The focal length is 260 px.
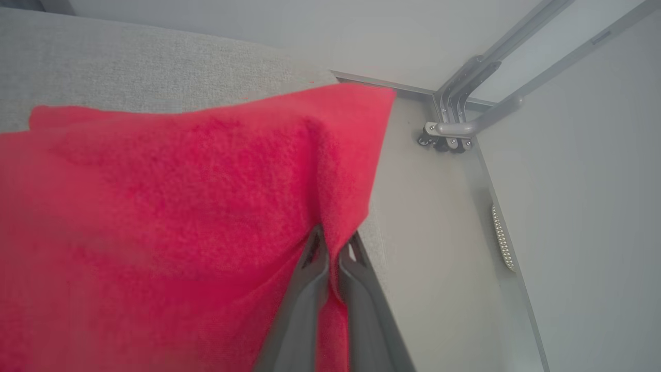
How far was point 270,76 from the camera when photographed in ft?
0.91

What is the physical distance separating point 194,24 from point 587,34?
803mm

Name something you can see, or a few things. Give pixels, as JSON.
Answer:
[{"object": "garment", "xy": [181, 206]}, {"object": "metal bracket", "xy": [454, 129]}]

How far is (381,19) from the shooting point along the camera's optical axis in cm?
55.8

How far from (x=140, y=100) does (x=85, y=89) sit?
41mm

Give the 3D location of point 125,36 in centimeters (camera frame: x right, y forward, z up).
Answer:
(-19.3, 23.3, 14.1)

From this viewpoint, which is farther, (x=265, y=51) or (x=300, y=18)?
(x=300, y=18)

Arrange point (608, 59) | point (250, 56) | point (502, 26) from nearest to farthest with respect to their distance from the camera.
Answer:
point (250, 56)
point (608, 59)
point (502, 26)

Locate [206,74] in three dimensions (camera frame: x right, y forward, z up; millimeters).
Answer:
(-119, 246, 108)

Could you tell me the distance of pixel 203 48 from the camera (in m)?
0.26

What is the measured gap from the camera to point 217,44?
27.1cm

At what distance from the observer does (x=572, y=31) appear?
50.3 centimetres

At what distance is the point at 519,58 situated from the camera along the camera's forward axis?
23.84 inches

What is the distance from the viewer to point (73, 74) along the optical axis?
198 mm

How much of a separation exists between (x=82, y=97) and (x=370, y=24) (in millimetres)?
552

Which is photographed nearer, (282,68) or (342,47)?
(282,68)

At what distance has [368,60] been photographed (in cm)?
67.0

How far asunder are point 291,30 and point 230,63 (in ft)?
1.20
